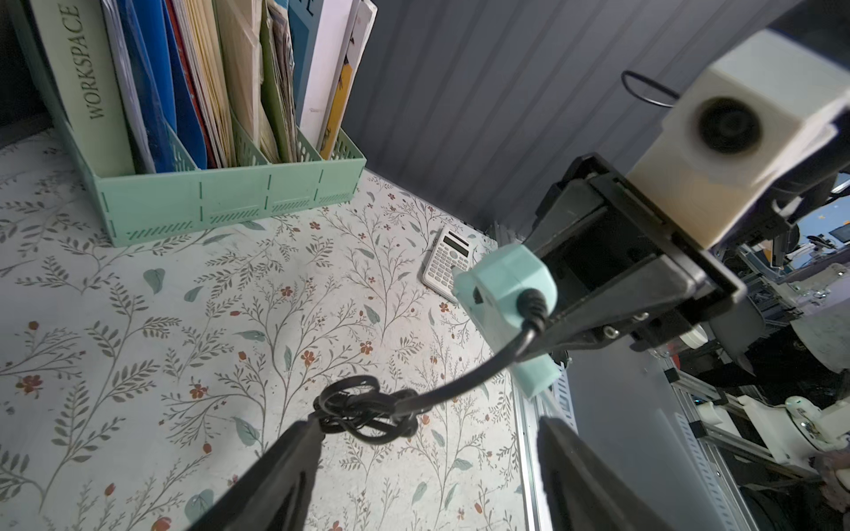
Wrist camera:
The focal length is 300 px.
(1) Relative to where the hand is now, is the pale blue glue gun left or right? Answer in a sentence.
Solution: Pretty sure it's right.
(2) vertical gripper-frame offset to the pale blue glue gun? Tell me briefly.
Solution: Should be 3.3 cm up.
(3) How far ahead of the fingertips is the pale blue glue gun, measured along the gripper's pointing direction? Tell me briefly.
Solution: Roughly 4.1 cm ahead of the tips.
